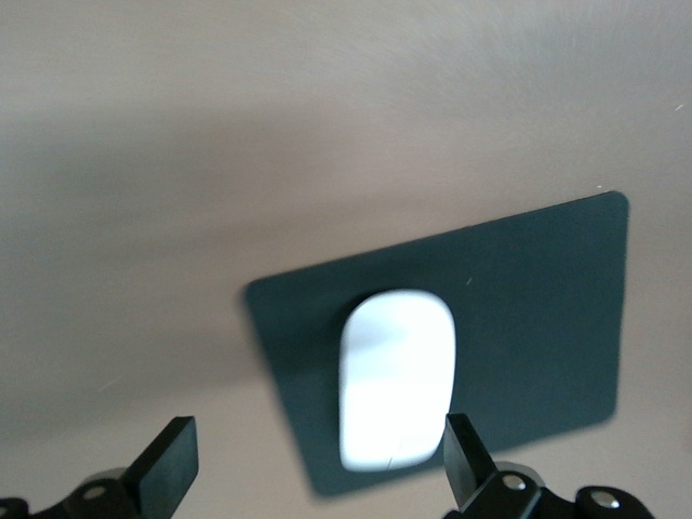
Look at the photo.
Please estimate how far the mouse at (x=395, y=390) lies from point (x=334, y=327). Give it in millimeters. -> 47 millimeters.
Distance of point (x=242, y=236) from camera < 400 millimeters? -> Yes.
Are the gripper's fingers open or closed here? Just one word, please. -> Open
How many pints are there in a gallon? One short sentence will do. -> There are eight pints in a gallon.
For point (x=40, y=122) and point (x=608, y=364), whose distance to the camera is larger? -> Point (x=608, y=364).
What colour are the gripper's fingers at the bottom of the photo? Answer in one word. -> Black
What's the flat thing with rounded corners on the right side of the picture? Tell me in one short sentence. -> It looks like a mouse pad.
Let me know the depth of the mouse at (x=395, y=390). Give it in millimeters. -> 224 millimeters.
